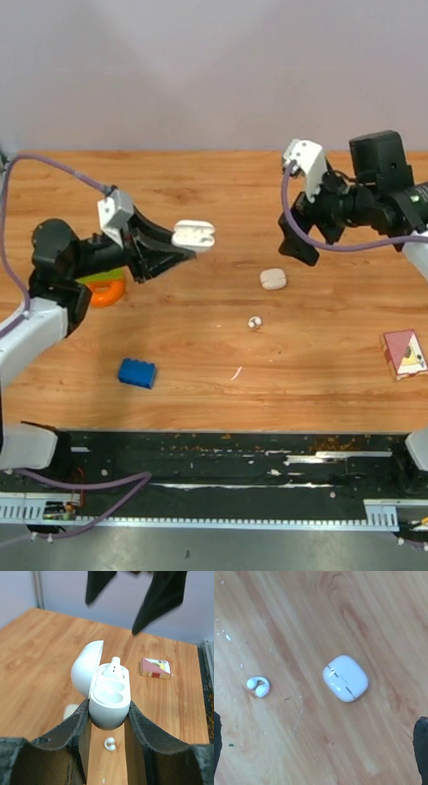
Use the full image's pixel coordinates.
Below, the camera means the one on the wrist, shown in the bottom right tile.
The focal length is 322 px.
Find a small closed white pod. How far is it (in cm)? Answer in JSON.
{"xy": [345, 678], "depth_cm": 38.3}
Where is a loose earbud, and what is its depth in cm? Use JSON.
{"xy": [257, 685], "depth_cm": 39.7}
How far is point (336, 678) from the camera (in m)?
0.383
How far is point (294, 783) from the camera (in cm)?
39.7
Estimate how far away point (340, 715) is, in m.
0.405
